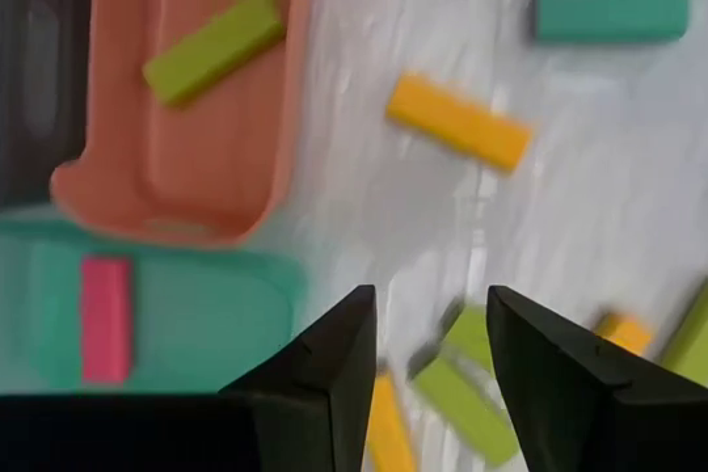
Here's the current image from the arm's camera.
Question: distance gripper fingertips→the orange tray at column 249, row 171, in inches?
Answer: 6.9 in.

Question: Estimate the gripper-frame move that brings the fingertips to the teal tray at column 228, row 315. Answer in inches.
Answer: Left 4.2 in, then down 3.2 in, then forward 5.2 in.

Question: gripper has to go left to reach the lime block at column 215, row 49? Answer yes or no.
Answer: Yes.

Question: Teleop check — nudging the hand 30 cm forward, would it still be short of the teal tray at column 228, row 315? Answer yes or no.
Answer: No.

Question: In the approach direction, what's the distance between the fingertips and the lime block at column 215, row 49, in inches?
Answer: 5.8 in.

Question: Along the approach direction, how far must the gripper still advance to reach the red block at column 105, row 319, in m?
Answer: 0.118 m.

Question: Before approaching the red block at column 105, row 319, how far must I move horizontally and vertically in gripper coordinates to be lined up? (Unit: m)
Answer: Left 0.175 m, then down 0.077 m.

